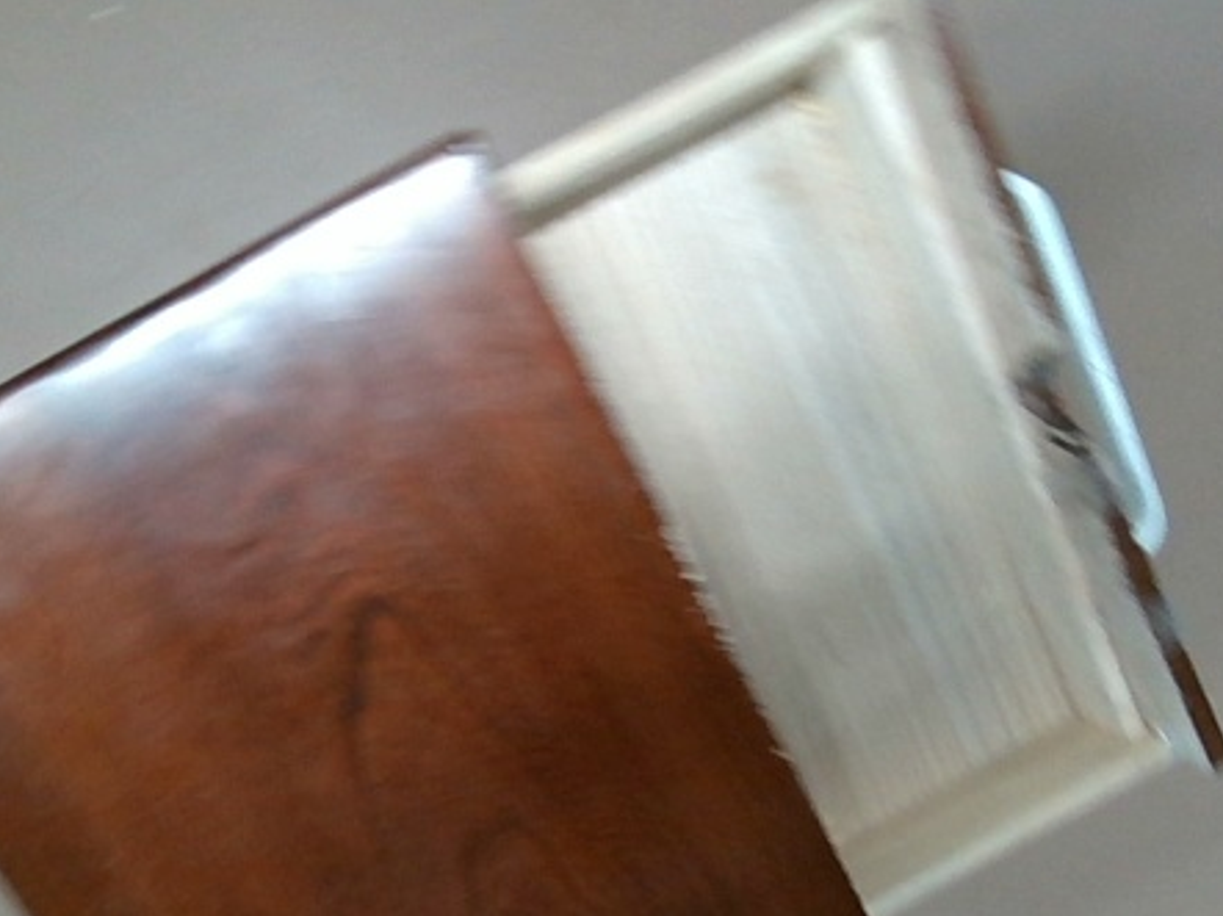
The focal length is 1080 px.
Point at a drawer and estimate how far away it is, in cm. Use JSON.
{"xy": [870, 463], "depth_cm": 45.1}
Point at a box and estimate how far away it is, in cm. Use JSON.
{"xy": [347, 712], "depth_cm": 35.8}
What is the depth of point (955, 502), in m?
0.457
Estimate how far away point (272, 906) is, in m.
0.369
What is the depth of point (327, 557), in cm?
34.8
